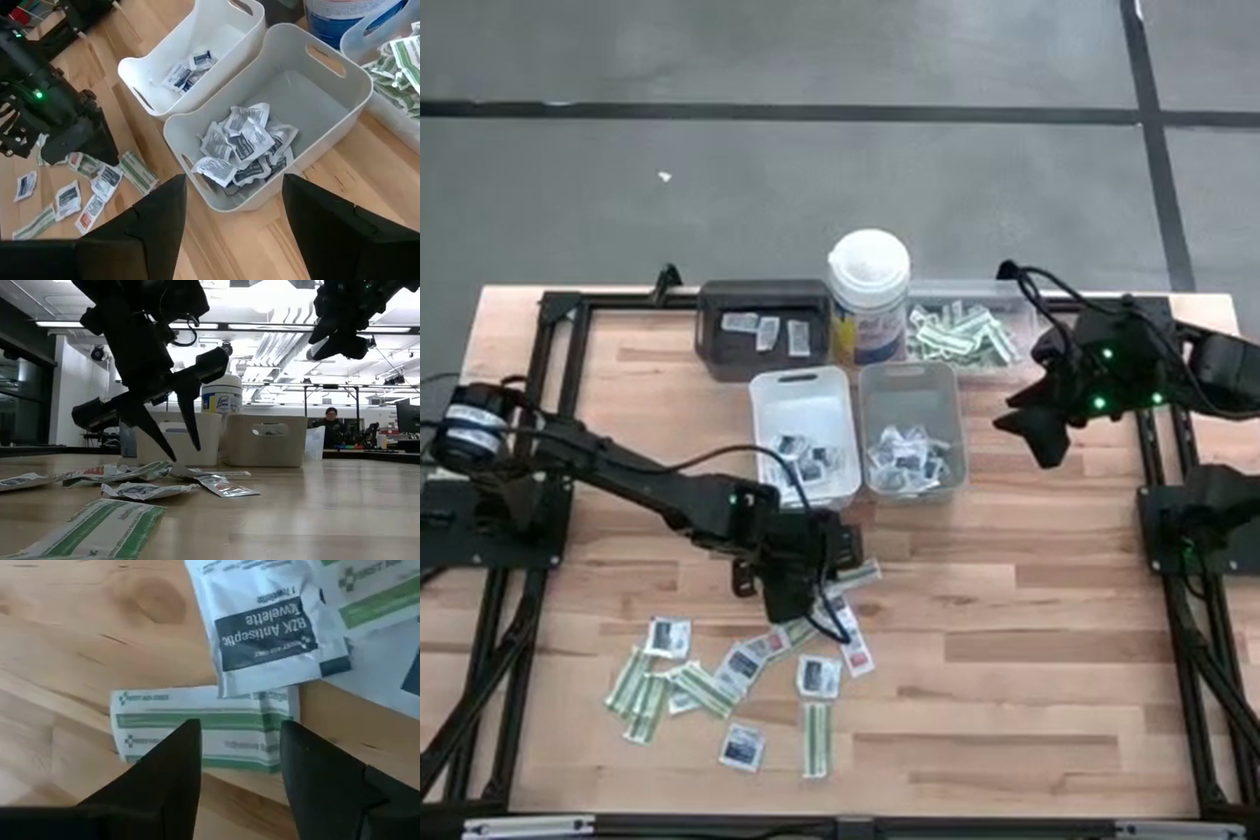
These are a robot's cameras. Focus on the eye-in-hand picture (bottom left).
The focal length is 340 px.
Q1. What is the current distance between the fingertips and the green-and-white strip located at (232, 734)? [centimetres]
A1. 2.6 centimetres

